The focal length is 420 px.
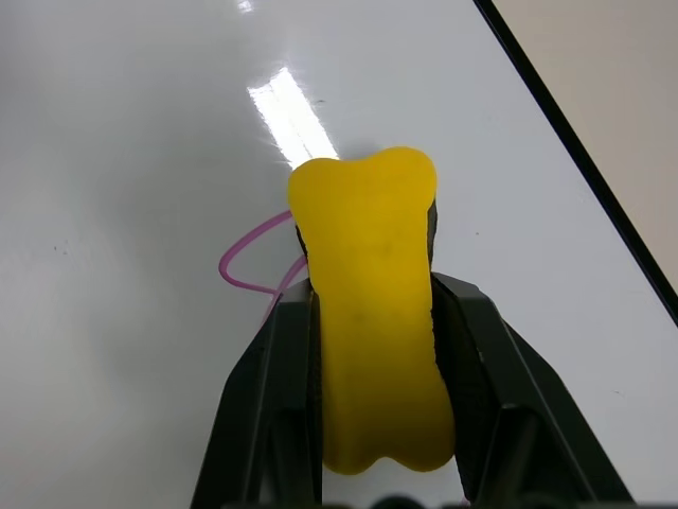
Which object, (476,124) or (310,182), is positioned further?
(476,124)

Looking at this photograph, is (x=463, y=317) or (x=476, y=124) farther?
(x=476, y=124)

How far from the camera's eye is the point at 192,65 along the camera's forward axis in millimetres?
130

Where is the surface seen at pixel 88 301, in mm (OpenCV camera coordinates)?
(-73, 14, 123)

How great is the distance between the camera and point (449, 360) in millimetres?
78

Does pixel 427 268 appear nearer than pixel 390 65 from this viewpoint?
Yes

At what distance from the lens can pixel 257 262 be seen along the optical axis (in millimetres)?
125

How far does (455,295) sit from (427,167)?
3.0 centimetres

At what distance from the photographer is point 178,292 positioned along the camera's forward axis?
0.406 feet

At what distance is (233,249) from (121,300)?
0.120 ft

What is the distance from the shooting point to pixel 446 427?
7.6cm

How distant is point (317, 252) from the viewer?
3.42 inches

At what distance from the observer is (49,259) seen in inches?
4.89

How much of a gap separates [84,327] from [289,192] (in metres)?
0.079

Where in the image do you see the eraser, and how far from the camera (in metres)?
(373,319), 0.081 metres

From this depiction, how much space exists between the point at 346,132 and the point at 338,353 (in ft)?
0.249

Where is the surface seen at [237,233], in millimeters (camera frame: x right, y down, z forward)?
(-29, -6, 125)

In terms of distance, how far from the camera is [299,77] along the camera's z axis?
0.429 feet
